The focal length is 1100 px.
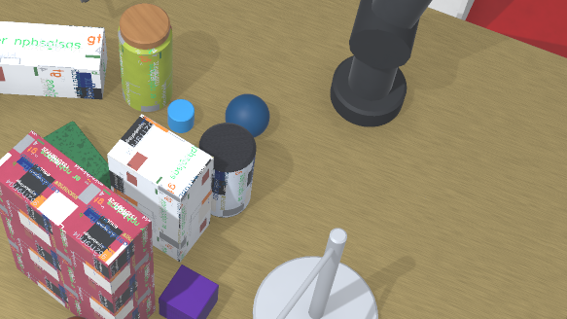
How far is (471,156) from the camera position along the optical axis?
1424mm

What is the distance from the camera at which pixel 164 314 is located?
126.9 centimetres

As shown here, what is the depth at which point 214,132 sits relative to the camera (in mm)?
1266

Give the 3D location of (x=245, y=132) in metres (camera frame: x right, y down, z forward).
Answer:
(-0.044, -0.031, 1.270)

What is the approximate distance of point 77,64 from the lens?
4.463 ft

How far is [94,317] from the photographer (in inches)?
47.98

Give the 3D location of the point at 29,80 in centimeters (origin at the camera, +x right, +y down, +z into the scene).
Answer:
(-31.9, -10.0, 138.2)

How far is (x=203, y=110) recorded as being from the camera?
1.42m

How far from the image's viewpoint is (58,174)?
1095 mm

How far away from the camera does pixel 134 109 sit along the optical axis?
4.645ft

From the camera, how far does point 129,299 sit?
1.17 m
